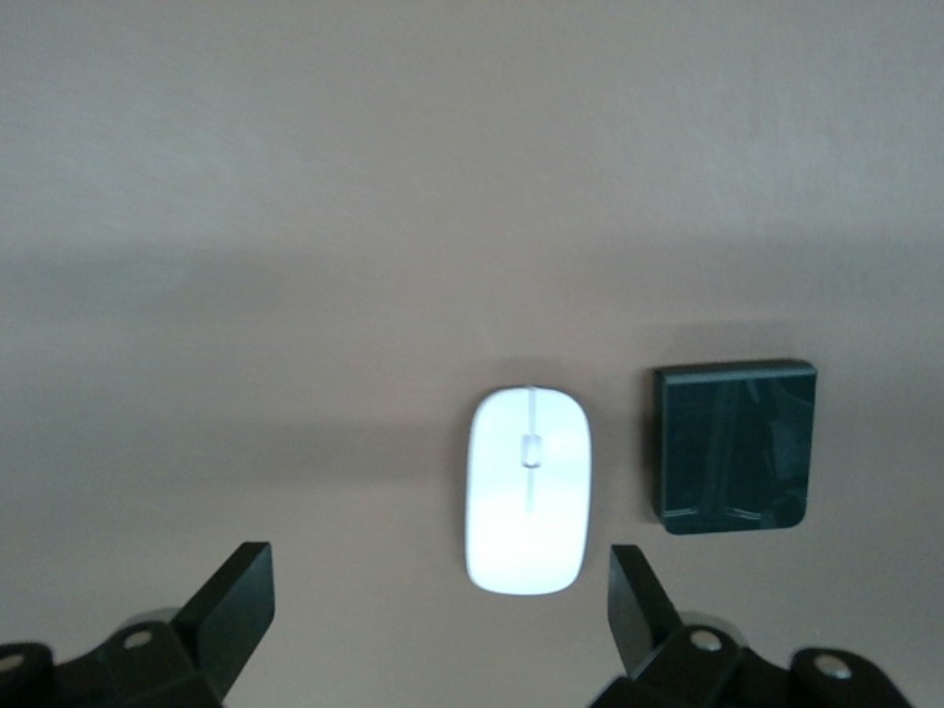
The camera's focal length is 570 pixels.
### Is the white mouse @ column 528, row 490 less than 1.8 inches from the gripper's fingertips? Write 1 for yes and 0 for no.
0

